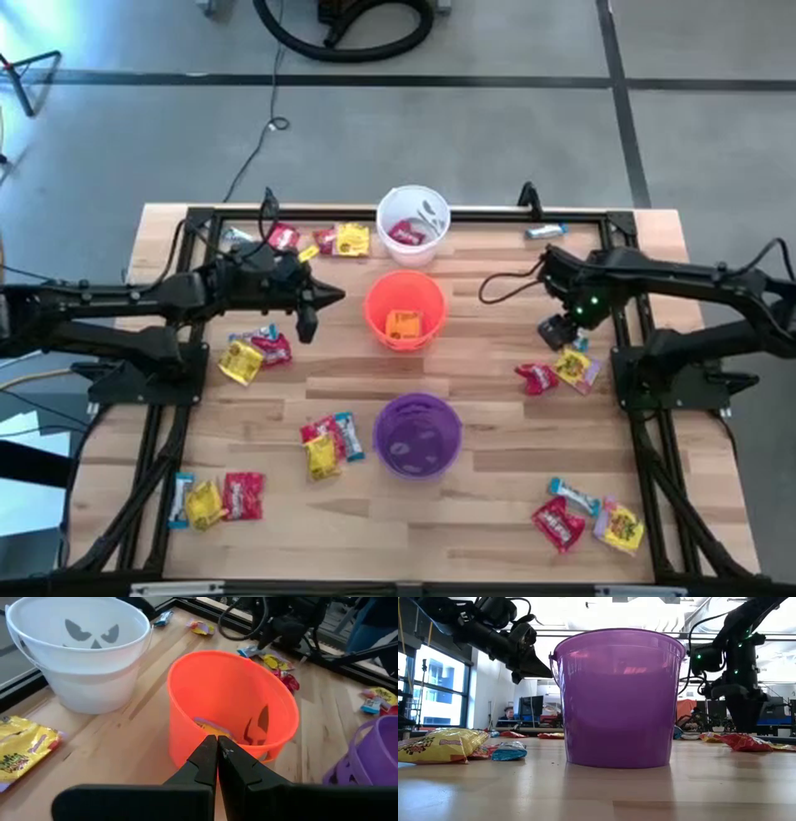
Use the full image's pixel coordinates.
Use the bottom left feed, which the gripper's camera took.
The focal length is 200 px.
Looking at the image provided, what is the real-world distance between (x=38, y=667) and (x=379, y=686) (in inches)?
30.31

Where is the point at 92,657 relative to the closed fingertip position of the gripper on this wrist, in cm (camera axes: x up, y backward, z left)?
(7.3, -9.5, 12.1)

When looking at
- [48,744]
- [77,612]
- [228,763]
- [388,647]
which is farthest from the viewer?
[388,647]

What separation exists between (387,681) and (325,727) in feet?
1.203

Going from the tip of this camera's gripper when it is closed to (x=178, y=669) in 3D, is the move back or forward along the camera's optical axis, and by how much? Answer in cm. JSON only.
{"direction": "forward", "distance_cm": 12.1}

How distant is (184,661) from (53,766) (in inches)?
7.54

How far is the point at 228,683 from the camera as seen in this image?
0.284 meters

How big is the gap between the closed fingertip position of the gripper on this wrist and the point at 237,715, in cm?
19.9

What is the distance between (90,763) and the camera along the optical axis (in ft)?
0.787

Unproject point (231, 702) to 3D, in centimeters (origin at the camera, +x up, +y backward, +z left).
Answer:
(1.2, -29.8, -4.6)

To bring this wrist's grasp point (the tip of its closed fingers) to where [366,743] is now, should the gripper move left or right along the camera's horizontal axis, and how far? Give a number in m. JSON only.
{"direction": "right", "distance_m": 0.185}

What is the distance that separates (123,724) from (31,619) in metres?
0.167

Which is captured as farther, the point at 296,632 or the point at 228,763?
the point at 296,632

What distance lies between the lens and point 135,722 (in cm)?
29.6

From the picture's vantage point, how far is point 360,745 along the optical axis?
0.248 m

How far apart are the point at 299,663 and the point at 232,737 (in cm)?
38.7

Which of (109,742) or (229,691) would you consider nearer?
(109,742)

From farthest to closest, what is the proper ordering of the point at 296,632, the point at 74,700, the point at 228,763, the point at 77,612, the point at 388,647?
the point at 388,647 → the point at 296,632 → the point at 77,612 → the point at 74,700 → the point at 228,763

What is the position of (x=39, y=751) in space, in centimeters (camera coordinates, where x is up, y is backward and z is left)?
(-4.6, -22.5, 18.2)

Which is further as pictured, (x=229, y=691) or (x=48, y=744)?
(x=229, y=691)

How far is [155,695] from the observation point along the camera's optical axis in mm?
342

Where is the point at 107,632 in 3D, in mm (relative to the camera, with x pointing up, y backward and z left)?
(124, -318, 147)

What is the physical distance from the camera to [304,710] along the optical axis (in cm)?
41.8

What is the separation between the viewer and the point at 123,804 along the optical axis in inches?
1.33

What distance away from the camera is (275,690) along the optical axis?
0.251 m

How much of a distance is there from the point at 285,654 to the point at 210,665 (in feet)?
1.305

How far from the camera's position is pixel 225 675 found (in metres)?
0.277
